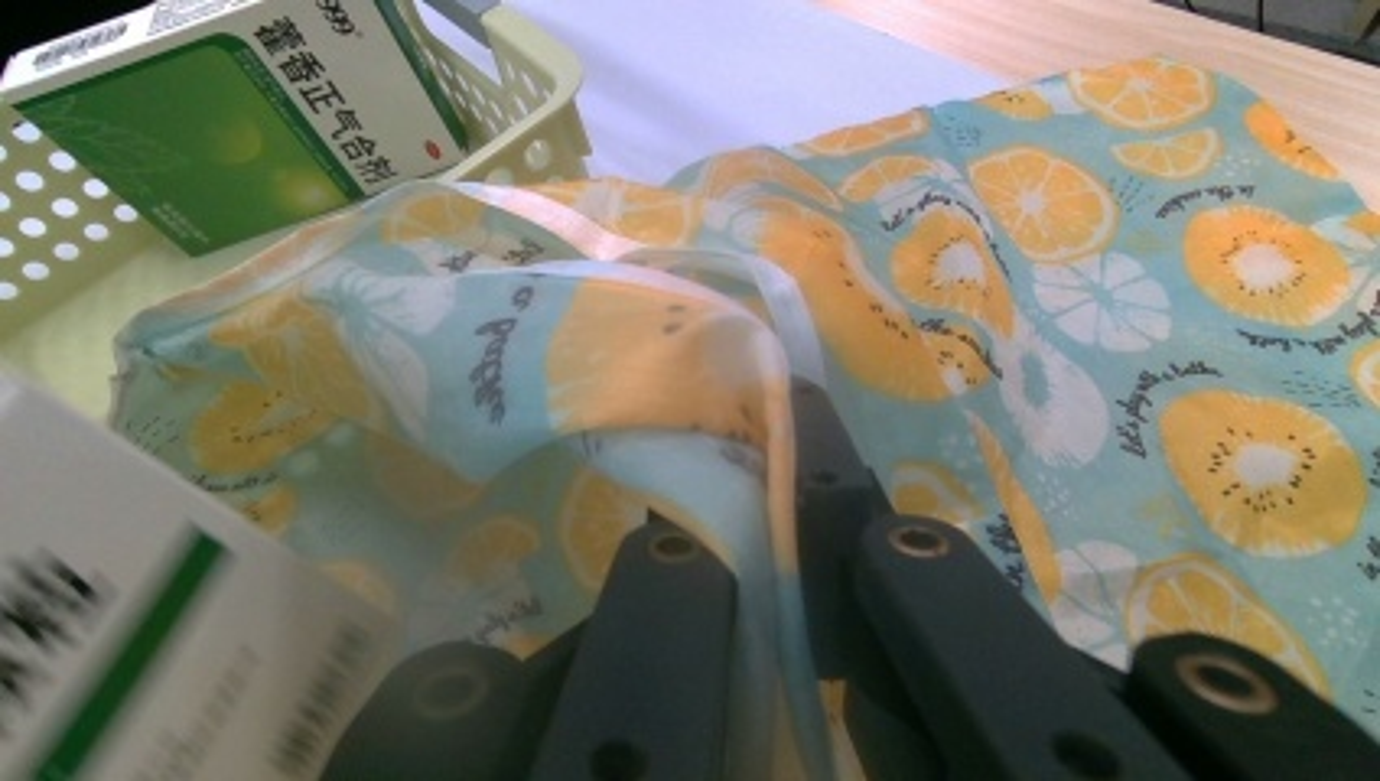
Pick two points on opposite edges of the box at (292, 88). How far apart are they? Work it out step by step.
Actual size ≈ 14.2 cm
Edges: (83, 164), (413, 45)
Size in pixels = sqrt((413 - 83)^2 + (164 - 45)^2) = 351 px
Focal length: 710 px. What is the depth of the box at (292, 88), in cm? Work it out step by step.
Depth = focal length * actual size / size in pixels = 710 * 14.2 / 351 = 28.7 cm
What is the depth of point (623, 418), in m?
0.098
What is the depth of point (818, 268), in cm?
16.7
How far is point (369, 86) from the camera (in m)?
0.284
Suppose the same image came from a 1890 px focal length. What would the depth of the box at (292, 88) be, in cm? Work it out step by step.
Depth = focal length * actual size / size in pixels = 1890 * 14.2 / 351 = 76.5 cm
